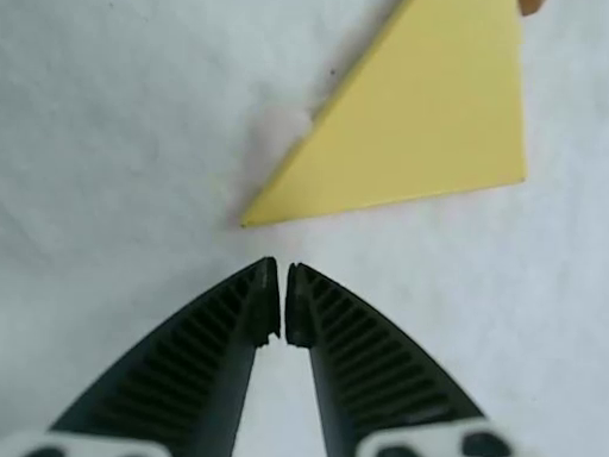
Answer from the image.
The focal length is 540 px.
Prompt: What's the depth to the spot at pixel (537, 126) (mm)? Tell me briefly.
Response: 145 mm, roughly.

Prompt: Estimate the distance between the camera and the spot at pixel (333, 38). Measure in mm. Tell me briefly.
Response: About 132 mm from the camera.

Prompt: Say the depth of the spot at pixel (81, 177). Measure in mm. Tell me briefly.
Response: Maybe 128 mm.

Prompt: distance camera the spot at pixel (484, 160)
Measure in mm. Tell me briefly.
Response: Somewhere near 138 mm.

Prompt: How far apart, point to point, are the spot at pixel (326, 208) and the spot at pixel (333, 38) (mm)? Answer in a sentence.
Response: It's about 42 mm.

